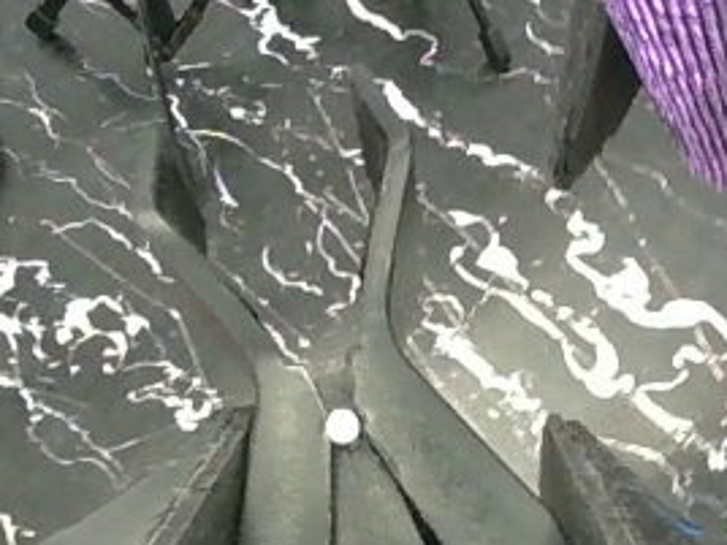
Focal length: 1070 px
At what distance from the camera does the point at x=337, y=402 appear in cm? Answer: Approximately 13.6cm.
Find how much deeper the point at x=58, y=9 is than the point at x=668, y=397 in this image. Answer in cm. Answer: Approximately 14.7cm.
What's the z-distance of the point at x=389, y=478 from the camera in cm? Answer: Approximately 12.7cm.
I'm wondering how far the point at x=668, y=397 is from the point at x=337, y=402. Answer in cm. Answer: Approximately 34.1cm.
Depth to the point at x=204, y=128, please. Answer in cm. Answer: Approximately 56.4cm.
